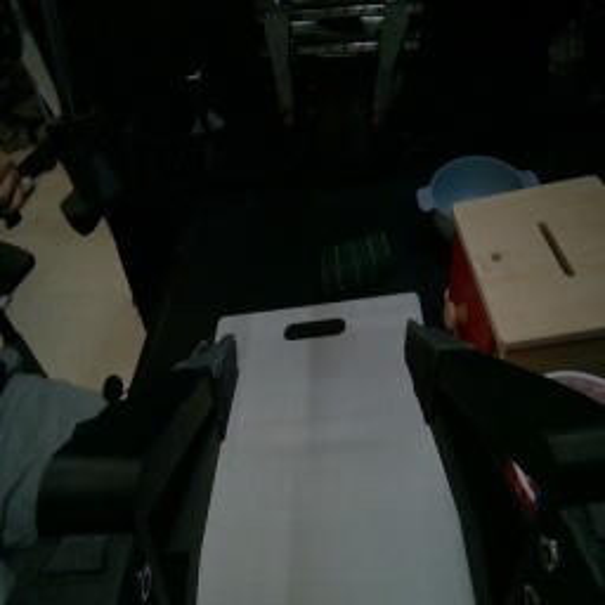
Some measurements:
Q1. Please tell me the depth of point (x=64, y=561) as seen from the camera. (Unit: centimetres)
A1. About 6.7 cm

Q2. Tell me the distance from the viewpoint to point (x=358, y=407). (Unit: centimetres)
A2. About 38.1 cm

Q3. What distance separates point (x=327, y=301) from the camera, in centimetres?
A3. About 48.0 cm

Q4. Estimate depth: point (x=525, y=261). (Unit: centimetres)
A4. About 31.7 cm

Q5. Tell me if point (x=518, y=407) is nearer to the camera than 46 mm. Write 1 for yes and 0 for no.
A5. 0

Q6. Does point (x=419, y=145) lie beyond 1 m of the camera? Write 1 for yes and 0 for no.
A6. 0

